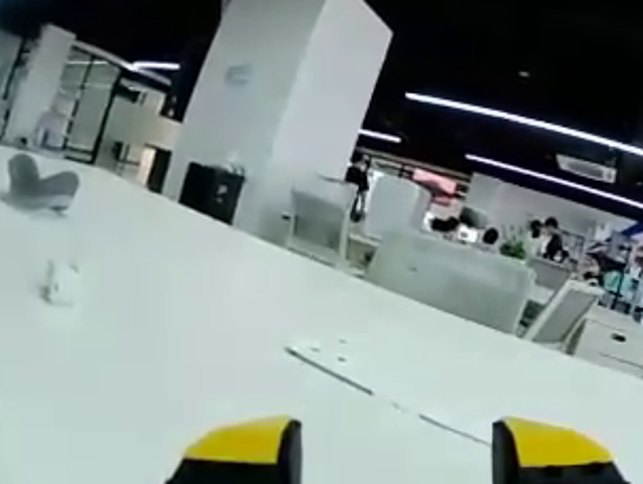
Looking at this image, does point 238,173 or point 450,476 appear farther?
point 238,173

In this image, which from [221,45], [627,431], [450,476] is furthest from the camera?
[221,45]

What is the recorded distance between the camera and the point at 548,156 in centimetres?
454.0

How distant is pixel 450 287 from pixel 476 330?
0.900 ft

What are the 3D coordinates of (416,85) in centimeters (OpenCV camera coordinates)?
(110.0, -186.1, 500.7)

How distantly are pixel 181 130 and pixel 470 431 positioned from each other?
12.187ft

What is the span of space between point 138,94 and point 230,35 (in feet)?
8.97

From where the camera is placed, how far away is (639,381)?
2.576 feet

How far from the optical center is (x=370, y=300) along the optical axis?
3.135 ft

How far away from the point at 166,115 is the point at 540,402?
4.05m

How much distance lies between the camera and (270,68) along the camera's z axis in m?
3.23

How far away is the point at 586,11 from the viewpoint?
8.251ft

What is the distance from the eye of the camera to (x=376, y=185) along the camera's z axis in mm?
2800

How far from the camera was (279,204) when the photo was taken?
3.37m

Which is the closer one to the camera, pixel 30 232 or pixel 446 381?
pixel 446 381

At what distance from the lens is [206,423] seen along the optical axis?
0.32 meters

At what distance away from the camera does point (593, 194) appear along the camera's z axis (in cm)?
438.5

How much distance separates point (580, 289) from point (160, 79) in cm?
563.0

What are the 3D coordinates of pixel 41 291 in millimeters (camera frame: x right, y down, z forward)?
(-322, 57, 435)

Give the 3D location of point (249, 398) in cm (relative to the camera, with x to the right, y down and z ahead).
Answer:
(-6.8, 14.0, 38.4)

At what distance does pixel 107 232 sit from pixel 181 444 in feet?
2.10

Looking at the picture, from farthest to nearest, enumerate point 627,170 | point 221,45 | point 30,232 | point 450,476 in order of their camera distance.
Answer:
point 627,170 > point 221,45 > point 30,232 > point 450,476

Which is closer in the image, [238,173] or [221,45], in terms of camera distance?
[238,173]
